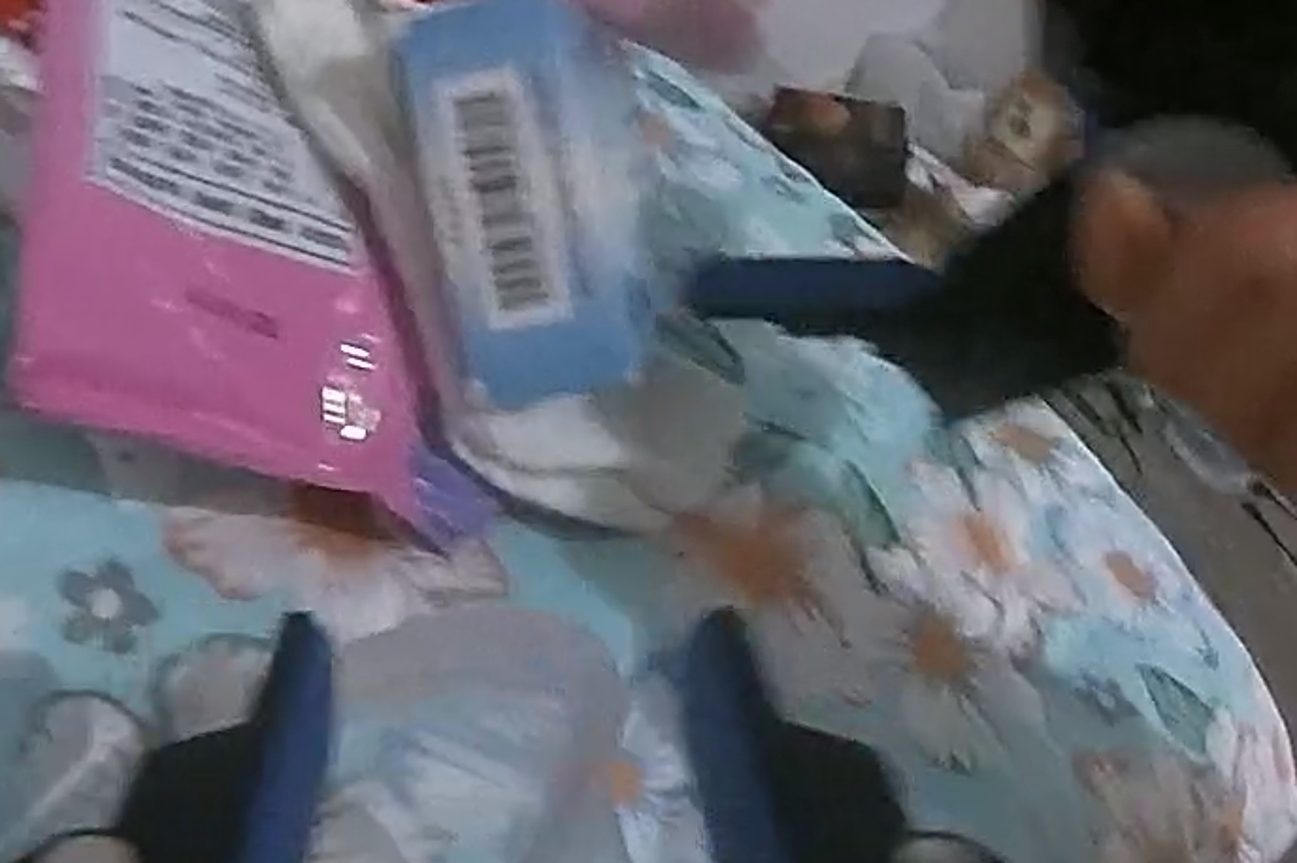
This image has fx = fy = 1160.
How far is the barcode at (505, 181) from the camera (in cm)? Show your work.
Actual size ≈ 4.5 cm
Endpoints: (484, 76), (535, 323)
Size in the image = sqrt((535 - 484)^2 + (323 - 76)^2) = 252 px
Distance = focal length * actual size / size in the image = 1160 * 4.5 / 252 = 20.7 cm
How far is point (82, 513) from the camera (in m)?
0.201
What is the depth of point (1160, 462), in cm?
148.7
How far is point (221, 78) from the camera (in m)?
0.208
